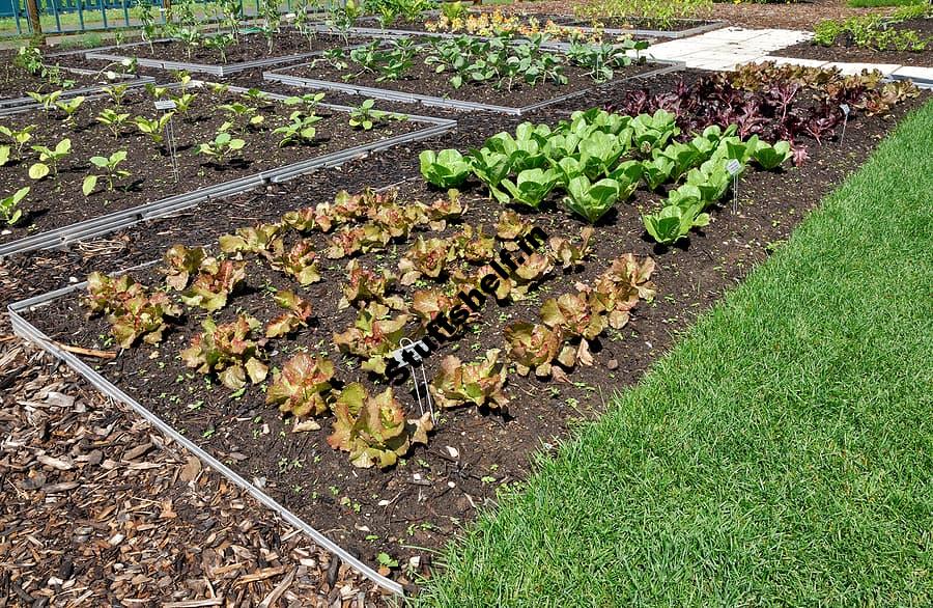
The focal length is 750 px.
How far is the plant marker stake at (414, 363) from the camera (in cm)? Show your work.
Edges: (414, 340), (421, 417)
Physical span ≈ 29.0 cm
Span in pixels = √((421 - 414)² + (417 - 340)²) = 77 px
Depth = focal length · physical span / span in pixels = 750 · 29.0 / 77 = 282.5 cm
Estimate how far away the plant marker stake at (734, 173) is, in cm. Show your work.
Edges: (734, 158), (734, 215)
Physical span ≈ 35.4 cm
Span in pixels = 215 - 158 = 57 px
Depth = focal length · physical span / span in pixels = 750 · 35.4 / 57 = 465.8 cm
